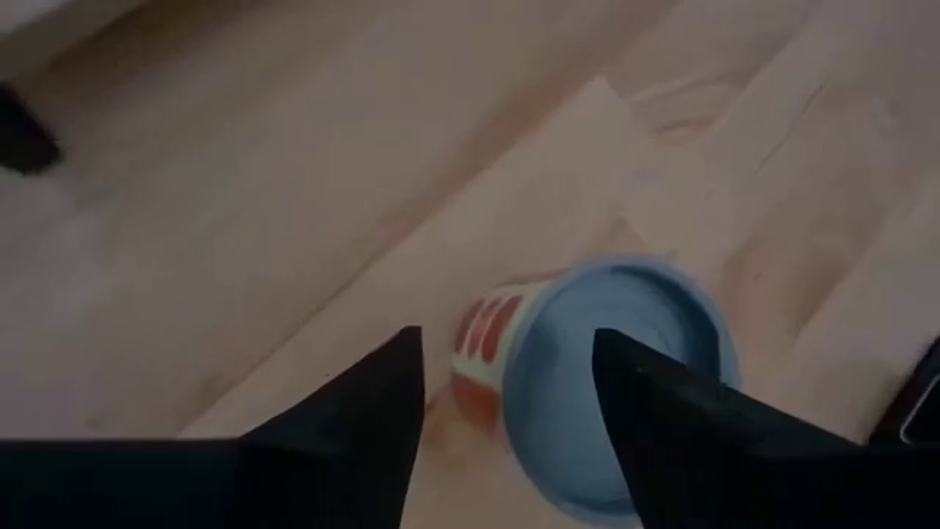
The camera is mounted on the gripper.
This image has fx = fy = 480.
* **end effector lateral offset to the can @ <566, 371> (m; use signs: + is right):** +0.013
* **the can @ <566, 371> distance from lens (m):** 0.116
